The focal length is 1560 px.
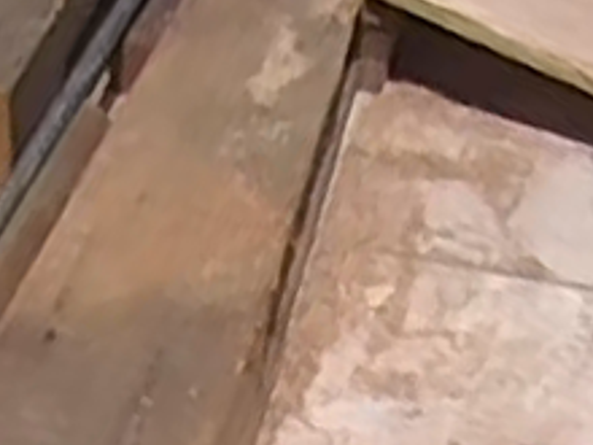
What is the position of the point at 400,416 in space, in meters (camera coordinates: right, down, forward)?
(0.053, 0.099, 0.798)

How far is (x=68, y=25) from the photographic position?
0.941 metres

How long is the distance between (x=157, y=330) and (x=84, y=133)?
19.0 cm

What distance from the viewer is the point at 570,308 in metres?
0.858

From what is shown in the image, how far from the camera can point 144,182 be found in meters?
0.789

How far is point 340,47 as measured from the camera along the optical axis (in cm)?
90.4

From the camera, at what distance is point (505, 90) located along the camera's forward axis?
0.946m

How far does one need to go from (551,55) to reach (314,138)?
0.170m

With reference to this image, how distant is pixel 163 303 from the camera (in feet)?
2.401

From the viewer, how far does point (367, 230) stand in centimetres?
89.4

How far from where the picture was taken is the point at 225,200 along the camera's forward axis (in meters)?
0.785

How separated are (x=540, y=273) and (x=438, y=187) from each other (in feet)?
0.285

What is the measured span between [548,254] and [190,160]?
0.222 meters

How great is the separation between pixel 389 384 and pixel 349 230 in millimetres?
113

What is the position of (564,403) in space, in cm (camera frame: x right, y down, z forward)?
(13.9, 9.4, 80.6)

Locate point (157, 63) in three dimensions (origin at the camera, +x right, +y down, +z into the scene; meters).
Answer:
(-0.077, -0.088, 0.865)

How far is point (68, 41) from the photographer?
37.02 inches
